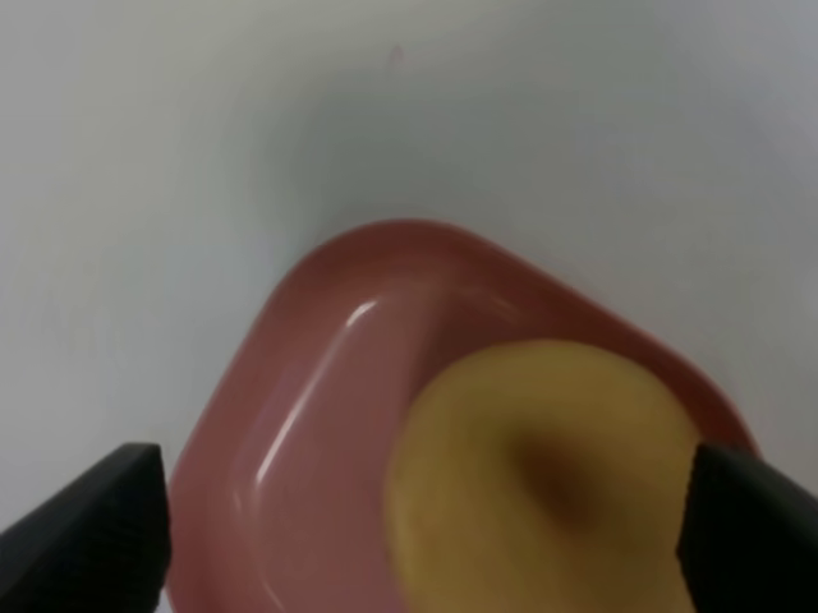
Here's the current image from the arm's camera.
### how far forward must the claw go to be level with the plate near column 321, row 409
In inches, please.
4

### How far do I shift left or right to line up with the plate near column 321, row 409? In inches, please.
left: 1

